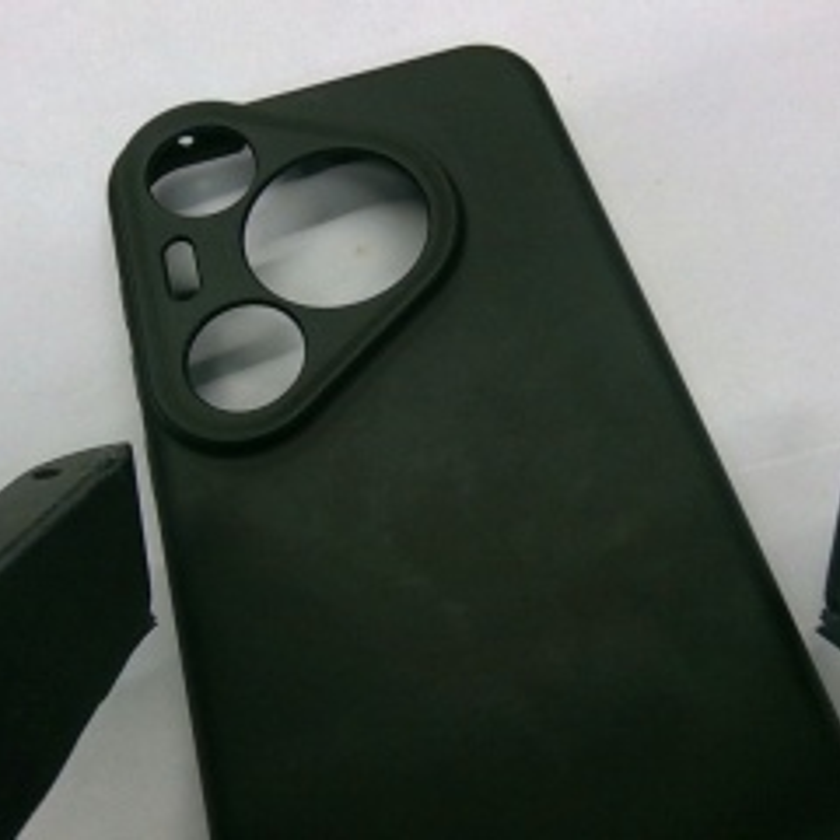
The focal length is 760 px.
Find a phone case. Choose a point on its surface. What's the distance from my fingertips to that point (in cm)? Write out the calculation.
Where the fingertips would meet: pixel (491, 471), depth ≈ 11.4 cm
Phone case: pixel (474, 526), depth ≈ 10.9 cm
Forward = object depth − fingertip depth = 10.9 − 11.4 = -0.5 cm
Right of the fingertips ≈ -0.3 cm
Down from the fingertips ≈ 0.8 cm
Total distance = √(forward² + right² + down²) = √((-0.5)² + (-0.3)² + 0.8²) = 1.0 cm
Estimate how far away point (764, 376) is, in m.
0.121
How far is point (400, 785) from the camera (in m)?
0.097
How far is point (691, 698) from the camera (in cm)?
9.9
